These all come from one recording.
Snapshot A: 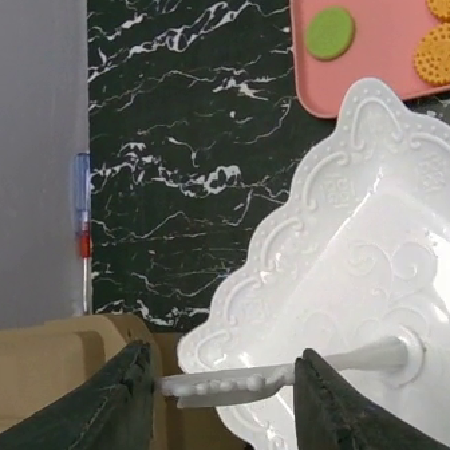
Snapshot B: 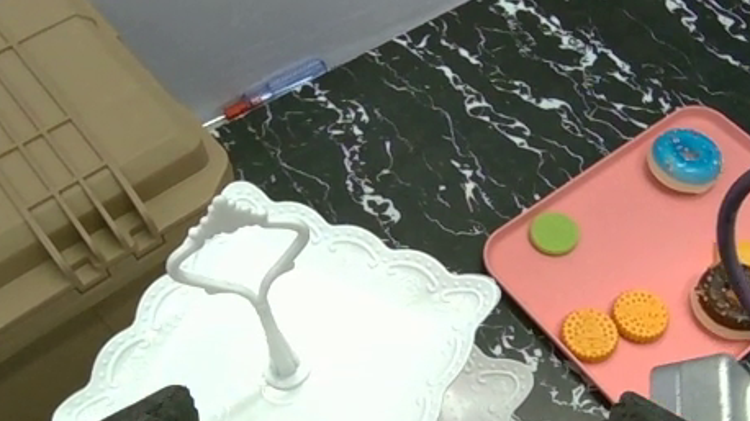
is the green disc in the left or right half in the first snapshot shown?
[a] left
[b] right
[b]
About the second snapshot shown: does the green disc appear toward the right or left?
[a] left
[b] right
[b]
